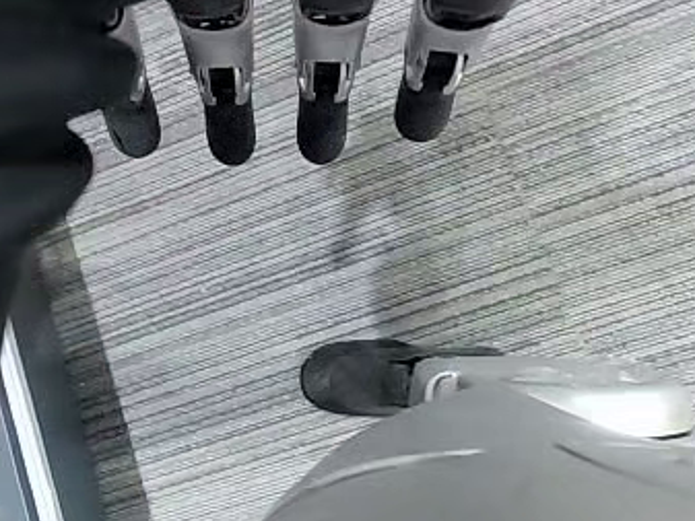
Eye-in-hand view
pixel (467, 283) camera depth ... 60.4 centimetres
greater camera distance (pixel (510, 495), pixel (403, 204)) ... Pixel (403, 204)
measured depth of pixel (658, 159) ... 59.4 centimetres
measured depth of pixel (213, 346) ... 58.0 centimetres
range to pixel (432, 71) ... 18.6 centimetres
